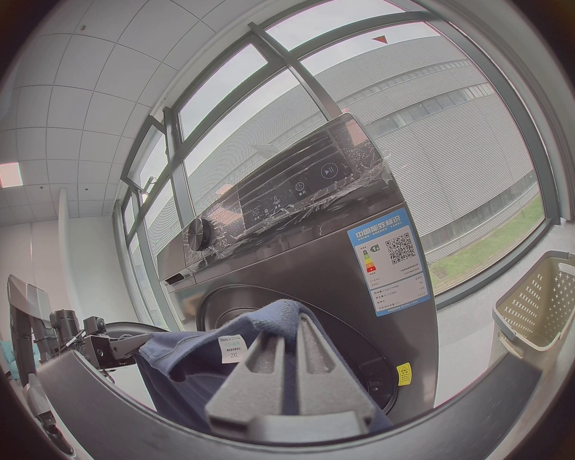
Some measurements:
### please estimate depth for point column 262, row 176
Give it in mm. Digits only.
204

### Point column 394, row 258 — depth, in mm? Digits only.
147

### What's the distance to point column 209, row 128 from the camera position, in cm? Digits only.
123.3

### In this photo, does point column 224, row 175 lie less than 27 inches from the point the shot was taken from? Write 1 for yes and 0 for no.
0

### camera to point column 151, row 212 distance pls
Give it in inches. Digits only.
75.1

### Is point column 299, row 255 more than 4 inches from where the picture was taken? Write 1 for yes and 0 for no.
1

